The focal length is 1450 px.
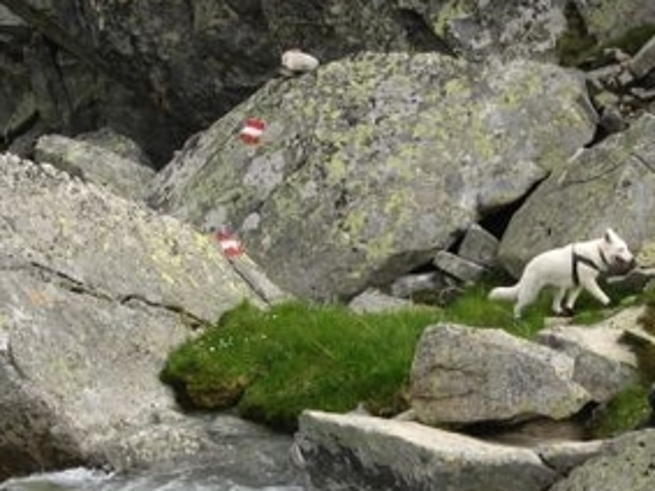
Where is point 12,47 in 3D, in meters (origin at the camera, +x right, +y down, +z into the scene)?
(-9.92, -6.24, 47.38)

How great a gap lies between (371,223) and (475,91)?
3.92 m

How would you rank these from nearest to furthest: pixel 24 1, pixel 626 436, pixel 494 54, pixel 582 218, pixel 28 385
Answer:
1. pixel 626 436
2. pixel 28 385
3. pixel 582 218
4. pixel 494 54
5. pixel 24 1

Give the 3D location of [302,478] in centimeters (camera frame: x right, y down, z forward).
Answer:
(-39, 353, 2196)

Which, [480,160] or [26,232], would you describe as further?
[480,160]

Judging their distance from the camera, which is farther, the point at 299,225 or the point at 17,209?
the point at 299,225

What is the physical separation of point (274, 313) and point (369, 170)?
6.04 metres

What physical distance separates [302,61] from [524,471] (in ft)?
62.2

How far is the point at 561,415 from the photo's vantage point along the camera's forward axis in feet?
66.8

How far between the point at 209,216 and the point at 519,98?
24.2 feet

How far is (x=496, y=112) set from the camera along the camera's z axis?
3099cm

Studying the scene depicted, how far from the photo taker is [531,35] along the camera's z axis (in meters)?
35.1

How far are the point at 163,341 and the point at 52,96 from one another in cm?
2305

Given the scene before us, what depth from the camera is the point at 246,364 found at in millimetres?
24622

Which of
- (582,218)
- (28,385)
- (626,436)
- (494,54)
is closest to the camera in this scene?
(626,436)

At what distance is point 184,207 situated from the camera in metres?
33.6

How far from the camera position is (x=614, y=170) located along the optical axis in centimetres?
2813

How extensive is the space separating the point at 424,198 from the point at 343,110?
11.5ft

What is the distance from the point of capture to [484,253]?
29.2 meters

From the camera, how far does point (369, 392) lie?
76.6 ft

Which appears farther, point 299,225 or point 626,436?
point 299,225

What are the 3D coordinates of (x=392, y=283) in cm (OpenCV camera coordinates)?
(132, 78, 2960)
